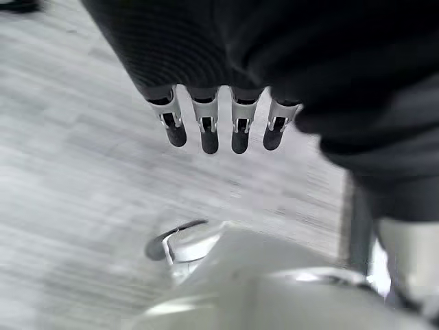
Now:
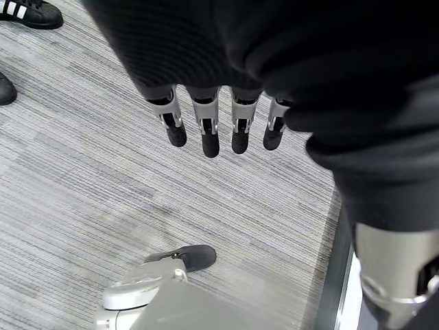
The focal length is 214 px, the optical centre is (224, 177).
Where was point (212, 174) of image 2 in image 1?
hidden
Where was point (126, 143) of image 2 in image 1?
hidden
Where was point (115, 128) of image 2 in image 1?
[144, 100]
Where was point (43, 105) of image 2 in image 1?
[74, 87]
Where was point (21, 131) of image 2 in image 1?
[61, 114]
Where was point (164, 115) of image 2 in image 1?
on the gripper
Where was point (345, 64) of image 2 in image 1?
on the gripper
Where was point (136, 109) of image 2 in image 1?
hidden
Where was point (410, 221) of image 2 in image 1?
on the gripper
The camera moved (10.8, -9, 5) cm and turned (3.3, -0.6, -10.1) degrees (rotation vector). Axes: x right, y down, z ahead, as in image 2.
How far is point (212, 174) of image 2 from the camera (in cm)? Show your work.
In image 1: hidden, so can't triangulate
Depth by eye ~ 61.5 cm
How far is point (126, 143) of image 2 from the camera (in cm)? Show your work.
In image 1: hidden, so can't triangulate
Depth by eye ~ 57.4 cm
